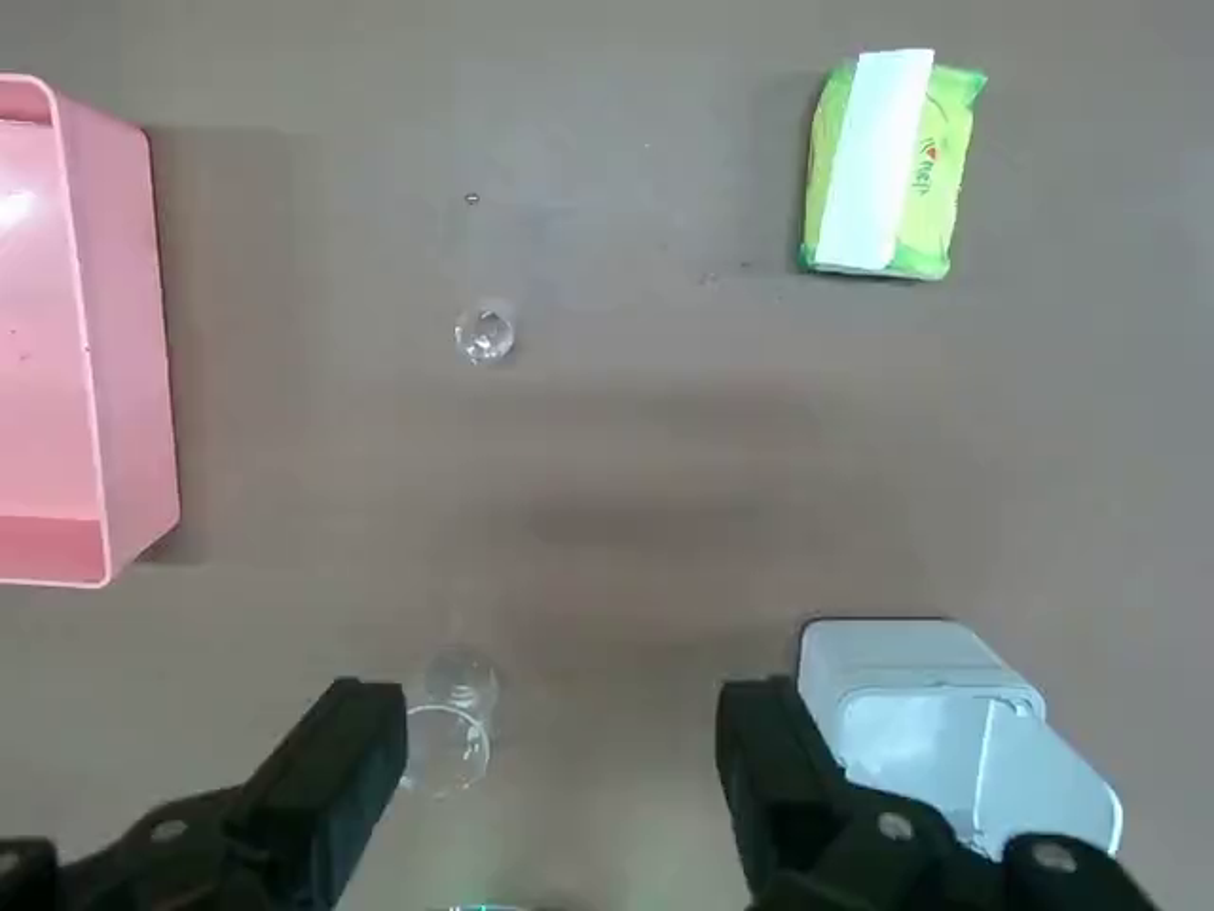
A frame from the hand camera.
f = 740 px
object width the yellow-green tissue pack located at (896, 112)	9.8 centimetres
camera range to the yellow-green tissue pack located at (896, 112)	45.0 centimetres
